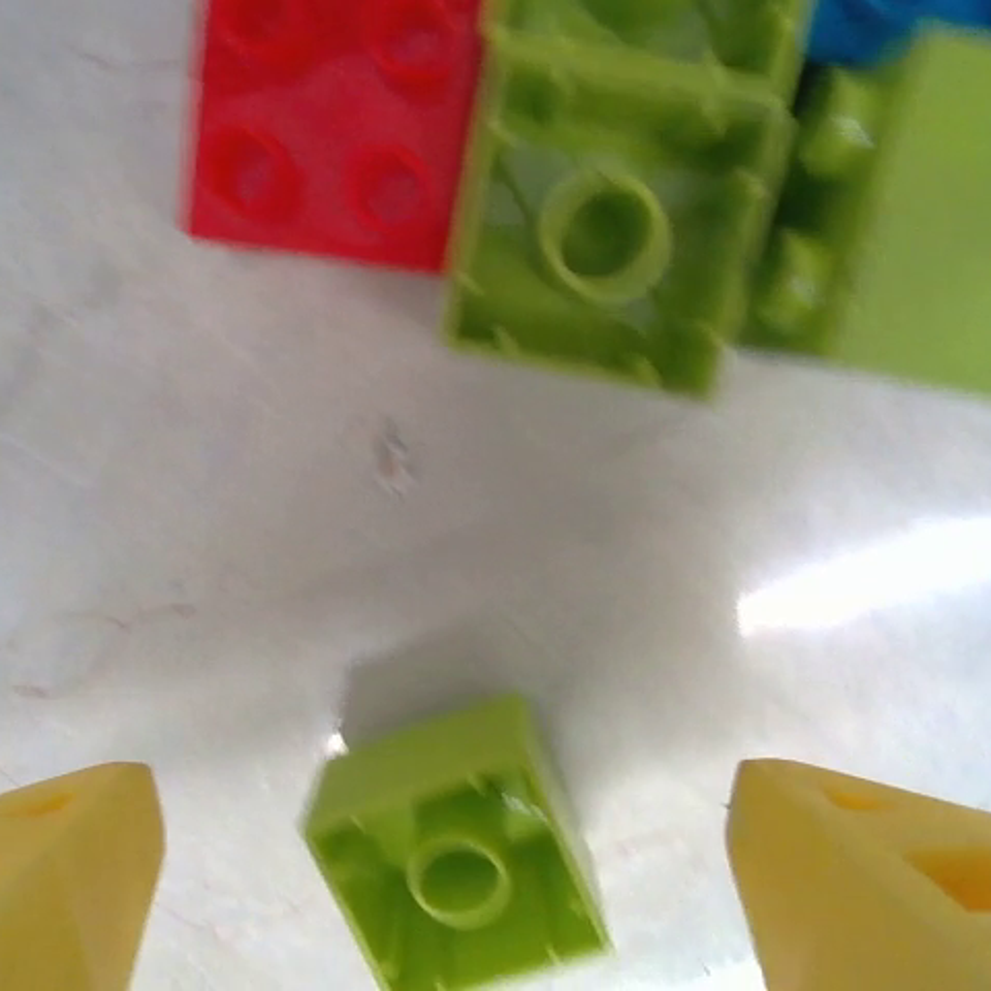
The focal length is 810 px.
**What move in the plane perpendicular to the gripper's axis makes the tool tip face the lime green brick @ x=940, y=164 head-on?**
Right by 4.7 centimeters; up by 6.7 centimeters

**how far ahead along the gripper direction is the lime green brick @ x=940, y=164**
~1.5 centimeters

